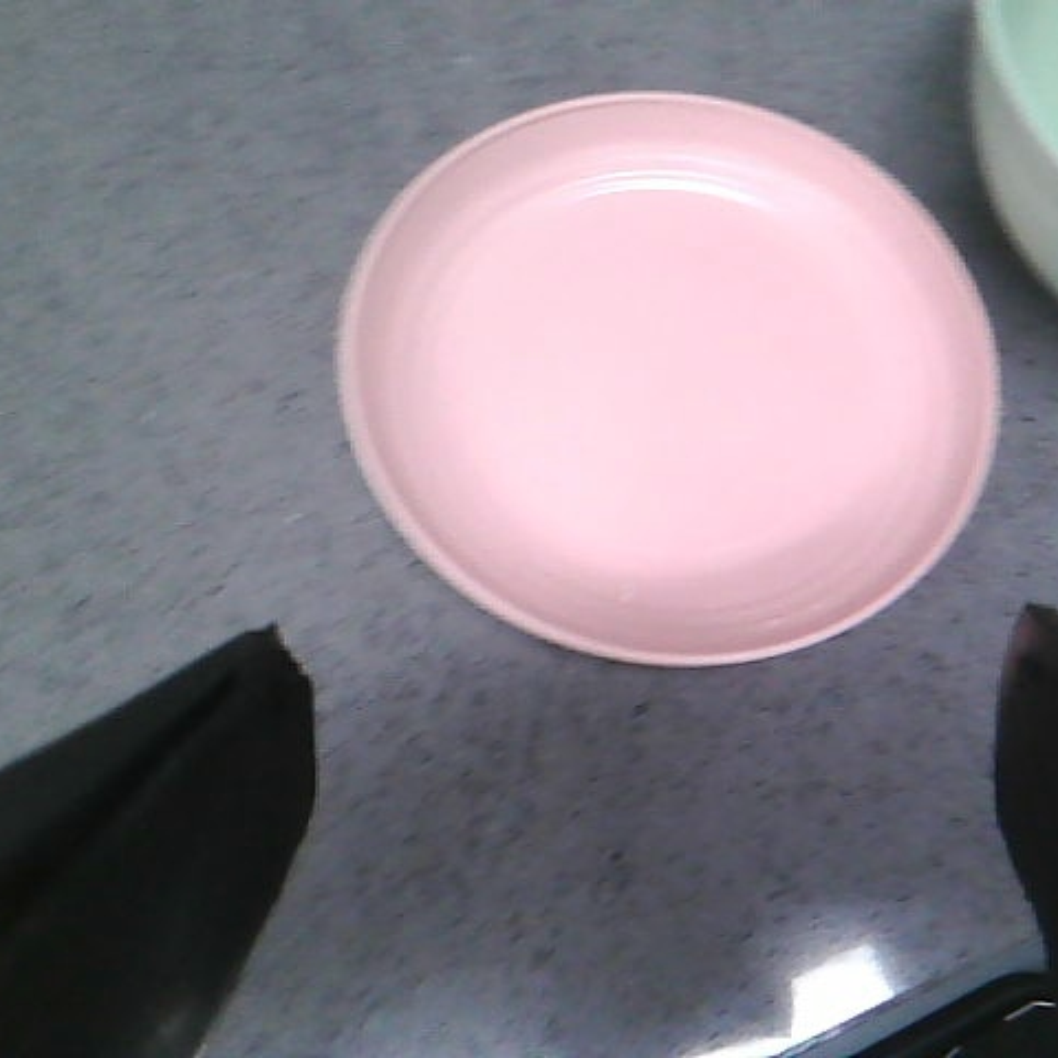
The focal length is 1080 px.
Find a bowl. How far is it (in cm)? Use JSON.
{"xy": [668, 369], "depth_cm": 35.3}
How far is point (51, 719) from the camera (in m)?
0.305
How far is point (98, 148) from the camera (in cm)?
37.9
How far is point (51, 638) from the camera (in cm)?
31.4
